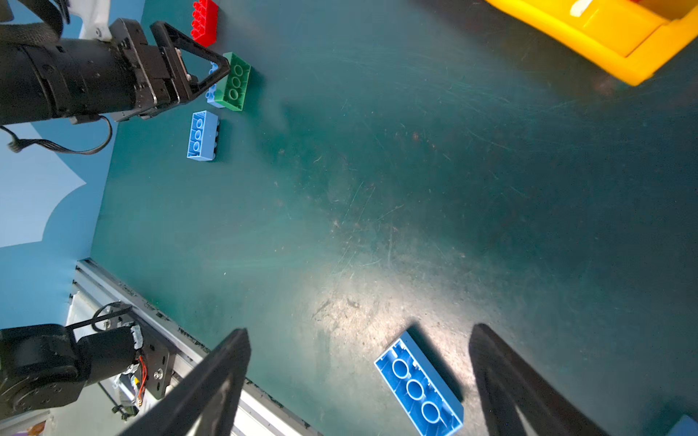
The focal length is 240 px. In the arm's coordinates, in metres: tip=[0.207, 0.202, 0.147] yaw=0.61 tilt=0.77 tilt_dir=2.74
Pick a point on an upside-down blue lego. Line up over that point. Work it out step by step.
Upside-down blue lego: pixel (419, 388)
Going straight down, the gripper lands at: (418, 290)
Offset right in the picture ≈ 0.001 m
Offset up in the picture ≈ -0.069 m
Picture right, in the arm's axes = (cos(yaw), sin(yaw)) = (cos(0.61), sin(0.61)) = (0.820, 0.573)
Picture up, in the arm's axes = (-sin(yaw), cos(yaw)) = (-0.573, 0.820)
Move = offset right × picture right + offset up × picture up = 0.001 × (0.820, 0.573) + (-0.069) × (-0.573, 0.820) = (0.040, -0.056) m
Goal = tip + move = (0.207, 0.202) + (0.040, -0.056) = (0.247, 0.146) m
Distance to move = √(0.040² + (-0.056)²) = 0.069 m
Lined up already (within 0.02 m)? 0.069 ≥ 0.02, so no
